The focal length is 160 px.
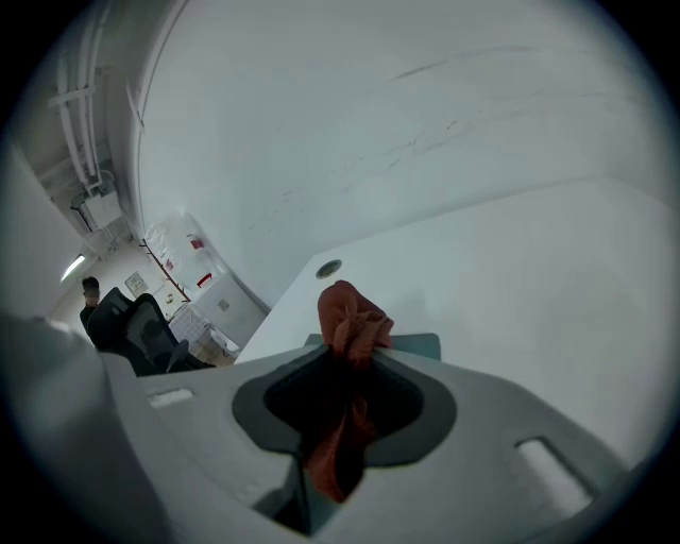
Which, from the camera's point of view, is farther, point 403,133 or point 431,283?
point 403,133

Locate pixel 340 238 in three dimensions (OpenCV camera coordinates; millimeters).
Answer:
(-3, -96, 489)

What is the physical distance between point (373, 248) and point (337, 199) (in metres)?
0.18

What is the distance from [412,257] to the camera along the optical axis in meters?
0.26

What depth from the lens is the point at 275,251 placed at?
2.090 ft

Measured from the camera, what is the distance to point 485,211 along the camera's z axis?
0.25 m

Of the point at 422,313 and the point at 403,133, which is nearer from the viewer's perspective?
the point at 422,313

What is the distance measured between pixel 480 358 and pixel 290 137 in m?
0.56

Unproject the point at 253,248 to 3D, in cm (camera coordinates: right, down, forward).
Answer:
(-40.6, -9.9, 68.5)

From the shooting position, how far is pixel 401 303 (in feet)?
0.66

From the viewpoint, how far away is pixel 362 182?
37.1 cm

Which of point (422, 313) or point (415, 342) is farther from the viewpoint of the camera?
point (422, 313)

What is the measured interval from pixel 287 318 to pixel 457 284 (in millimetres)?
289

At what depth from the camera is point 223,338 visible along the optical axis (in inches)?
37.72

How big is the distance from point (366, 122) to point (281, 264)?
58.9 cm

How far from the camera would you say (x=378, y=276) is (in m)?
0.27

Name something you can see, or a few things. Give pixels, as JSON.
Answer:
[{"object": "cloth", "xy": [349, 328]}]

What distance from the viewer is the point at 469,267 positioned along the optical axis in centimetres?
18.3
